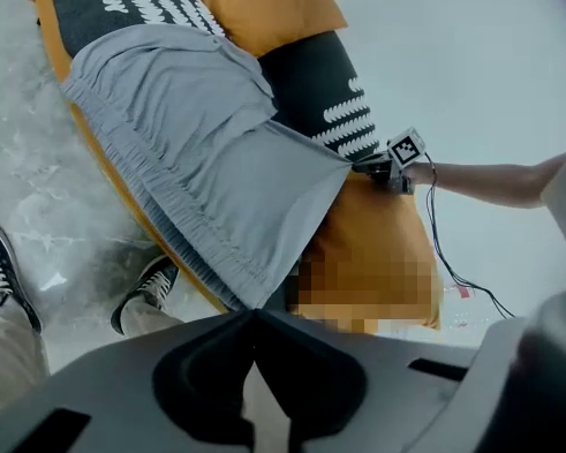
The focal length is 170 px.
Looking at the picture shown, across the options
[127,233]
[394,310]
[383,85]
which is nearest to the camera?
[394,310]

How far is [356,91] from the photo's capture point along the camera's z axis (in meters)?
0.499

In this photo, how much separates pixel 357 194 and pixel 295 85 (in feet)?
1.340

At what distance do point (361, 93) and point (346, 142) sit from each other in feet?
0.592

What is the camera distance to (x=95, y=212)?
32.2cm

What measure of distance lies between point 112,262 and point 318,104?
834 mm

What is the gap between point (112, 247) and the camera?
365 millimetres

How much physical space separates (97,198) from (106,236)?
11.7 cm

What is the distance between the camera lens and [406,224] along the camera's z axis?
424 millimetres

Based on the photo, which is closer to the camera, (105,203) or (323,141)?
(105,203)

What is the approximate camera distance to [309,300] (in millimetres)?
371

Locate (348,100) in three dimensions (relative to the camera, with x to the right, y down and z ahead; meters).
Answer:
(0.237, -0.422, 0.514)

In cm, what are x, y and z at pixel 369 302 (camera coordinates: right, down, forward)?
(18.1, 15.5, 33.5)

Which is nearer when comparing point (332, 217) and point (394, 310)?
point (394, 310)

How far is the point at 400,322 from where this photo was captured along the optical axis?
1.033ft

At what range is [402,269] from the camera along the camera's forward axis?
0.359 meters

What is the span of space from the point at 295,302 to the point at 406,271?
0.845ft

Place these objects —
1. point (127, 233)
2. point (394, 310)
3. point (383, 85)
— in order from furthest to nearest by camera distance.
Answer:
point (383, 85)
point (127, 233)
point (394, 310)

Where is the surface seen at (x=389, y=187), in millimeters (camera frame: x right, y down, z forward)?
(312, -112, 480)

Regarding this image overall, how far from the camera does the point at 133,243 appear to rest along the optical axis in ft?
1.381

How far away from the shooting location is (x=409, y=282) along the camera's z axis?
1.117 feet

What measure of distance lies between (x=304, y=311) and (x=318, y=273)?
90mm

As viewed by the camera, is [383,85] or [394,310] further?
[383,85]
